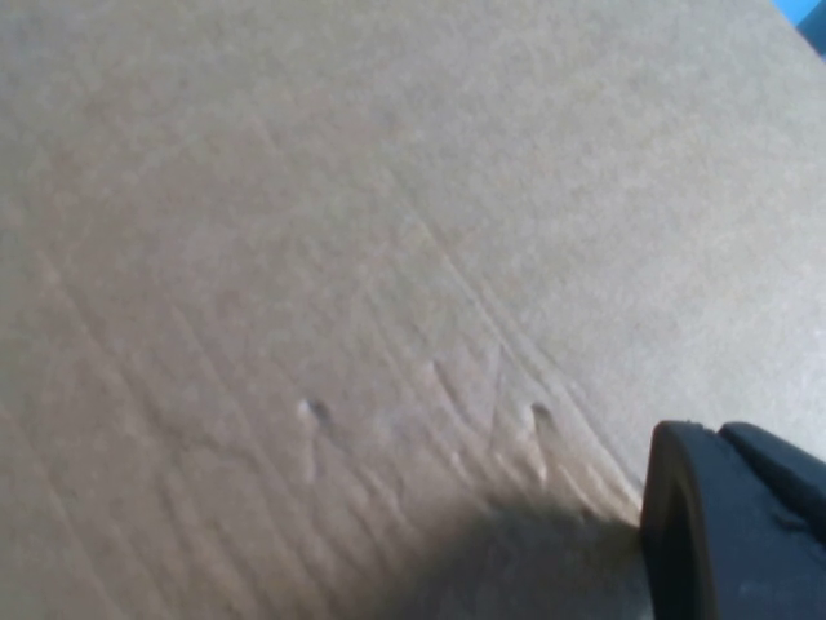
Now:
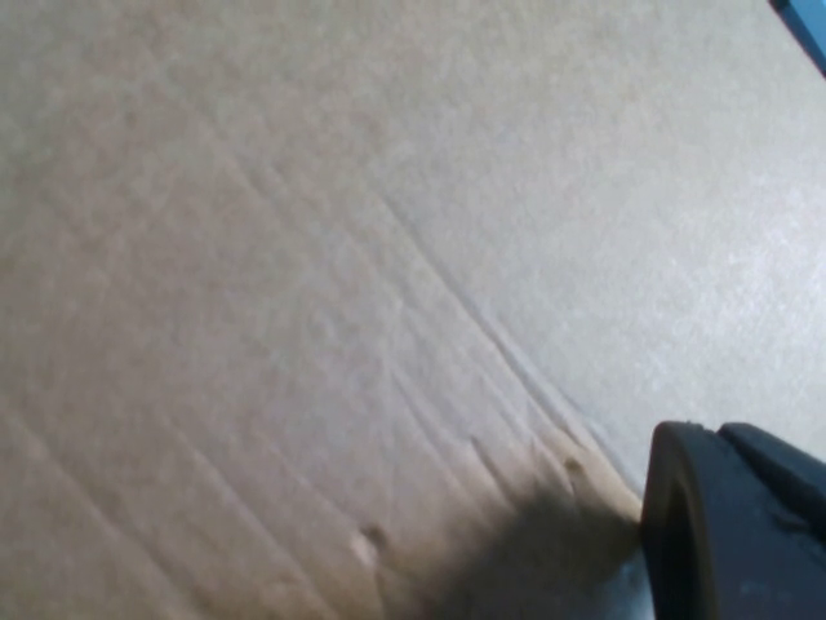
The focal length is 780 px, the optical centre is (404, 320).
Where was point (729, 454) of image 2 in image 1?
on the gripper
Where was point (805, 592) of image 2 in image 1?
on the gripper
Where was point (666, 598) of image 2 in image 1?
on the gripper
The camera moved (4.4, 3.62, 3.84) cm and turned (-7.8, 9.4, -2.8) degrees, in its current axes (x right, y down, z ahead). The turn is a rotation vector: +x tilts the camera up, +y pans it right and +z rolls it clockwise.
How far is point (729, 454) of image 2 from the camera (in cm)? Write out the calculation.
Match in image 1: it moves with the camera, so can't triangulate
Depth ≈ 10.5 cm
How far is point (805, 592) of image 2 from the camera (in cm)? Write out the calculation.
Match in image 1: it moves with the camera, so can't triangulate
Depth ≈ 7.1 cm
